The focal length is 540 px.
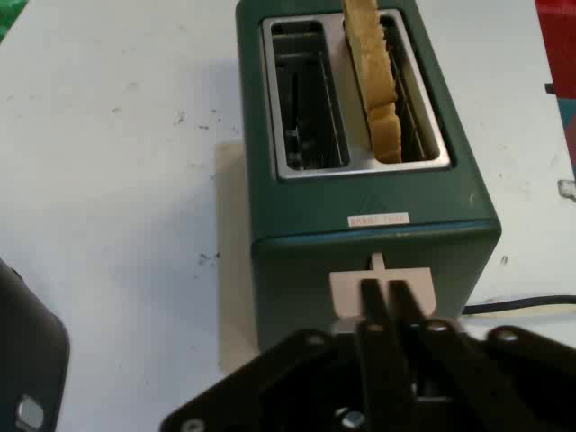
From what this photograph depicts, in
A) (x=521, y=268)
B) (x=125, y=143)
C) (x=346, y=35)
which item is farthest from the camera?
(x=125, y=143)

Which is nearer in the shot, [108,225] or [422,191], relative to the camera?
[422,191]

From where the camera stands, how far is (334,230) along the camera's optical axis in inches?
10.48

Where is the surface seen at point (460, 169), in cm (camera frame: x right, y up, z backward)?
(9.1, 2.4, -28.9)

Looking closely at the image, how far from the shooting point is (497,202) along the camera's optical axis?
0.469m

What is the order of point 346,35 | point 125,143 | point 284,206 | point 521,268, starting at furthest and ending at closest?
point 125,143
point 521,268
point 346,35
point 284,206

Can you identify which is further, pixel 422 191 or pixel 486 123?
pixel 486 123

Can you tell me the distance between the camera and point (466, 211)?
0.897ft

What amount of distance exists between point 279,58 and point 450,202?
0.162 m

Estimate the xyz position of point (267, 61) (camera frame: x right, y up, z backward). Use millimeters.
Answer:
(-13, 96, -340)

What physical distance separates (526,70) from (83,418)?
51.8cm

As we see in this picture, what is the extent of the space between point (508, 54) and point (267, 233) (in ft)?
1.439

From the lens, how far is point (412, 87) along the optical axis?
1.081 ft

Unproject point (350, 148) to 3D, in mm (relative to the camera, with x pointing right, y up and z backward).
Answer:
(34, 37, -297)

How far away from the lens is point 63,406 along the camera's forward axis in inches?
14.77

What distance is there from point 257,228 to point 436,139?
112mm

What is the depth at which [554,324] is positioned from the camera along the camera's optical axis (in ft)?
1.320

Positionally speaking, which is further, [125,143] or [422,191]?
[125,143]

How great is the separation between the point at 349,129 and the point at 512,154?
0.260 metres

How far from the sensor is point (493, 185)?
0.480m

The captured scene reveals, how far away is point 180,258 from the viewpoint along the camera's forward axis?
44.4 centimetres

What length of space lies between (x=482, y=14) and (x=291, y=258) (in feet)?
1.602

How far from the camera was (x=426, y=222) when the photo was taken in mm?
269
